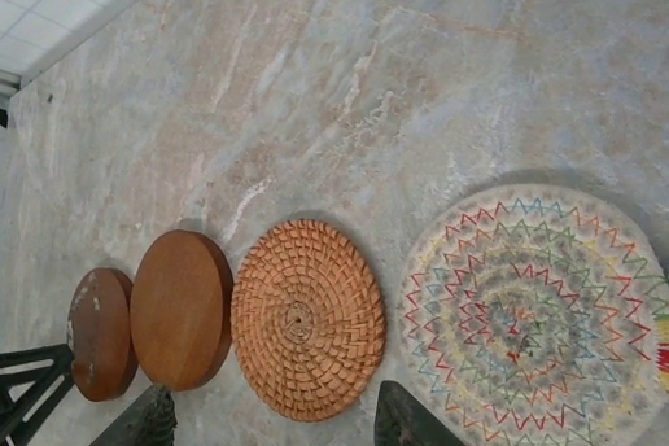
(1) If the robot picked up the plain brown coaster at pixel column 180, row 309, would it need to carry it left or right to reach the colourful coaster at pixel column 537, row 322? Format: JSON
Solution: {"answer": "right"}
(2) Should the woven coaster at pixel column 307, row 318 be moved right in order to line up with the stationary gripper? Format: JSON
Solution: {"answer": false}
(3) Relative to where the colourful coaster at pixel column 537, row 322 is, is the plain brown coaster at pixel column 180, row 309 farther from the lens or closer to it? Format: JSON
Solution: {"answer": "farther"}
